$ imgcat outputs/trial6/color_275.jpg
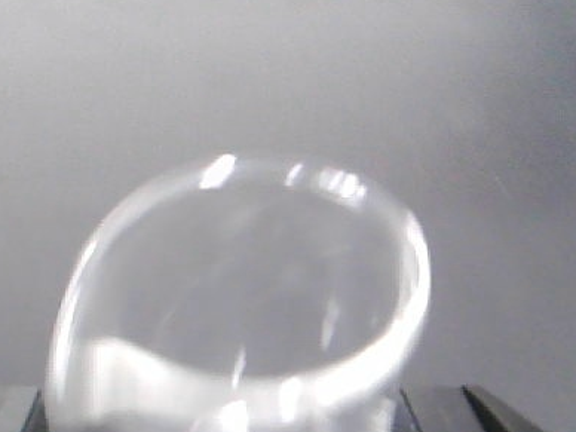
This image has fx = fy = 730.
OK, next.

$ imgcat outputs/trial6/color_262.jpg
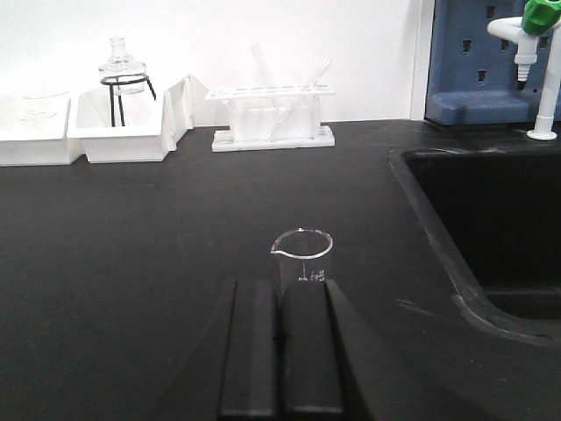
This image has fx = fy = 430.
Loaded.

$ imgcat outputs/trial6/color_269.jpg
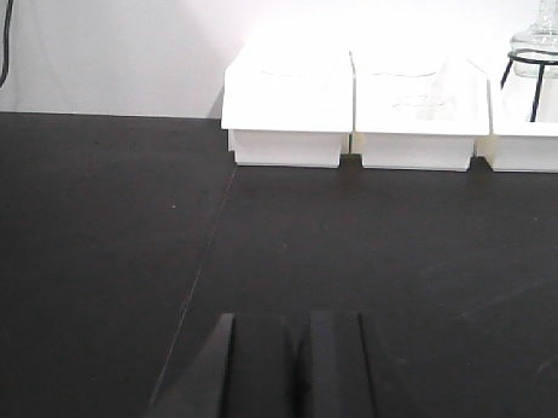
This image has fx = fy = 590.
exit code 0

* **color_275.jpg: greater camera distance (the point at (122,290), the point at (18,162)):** the point at (18,162)
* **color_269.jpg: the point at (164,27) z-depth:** 34 in
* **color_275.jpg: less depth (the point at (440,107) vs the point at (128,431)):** the point at (128,431)
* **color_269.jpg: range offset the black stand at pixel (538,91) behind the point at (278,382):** 24 in
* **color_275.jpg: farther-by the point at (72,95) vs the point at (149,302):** 4 in
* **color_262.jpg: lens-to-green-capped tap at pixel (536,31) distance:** 20 in
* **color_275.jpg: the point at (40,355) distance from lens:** 6 in
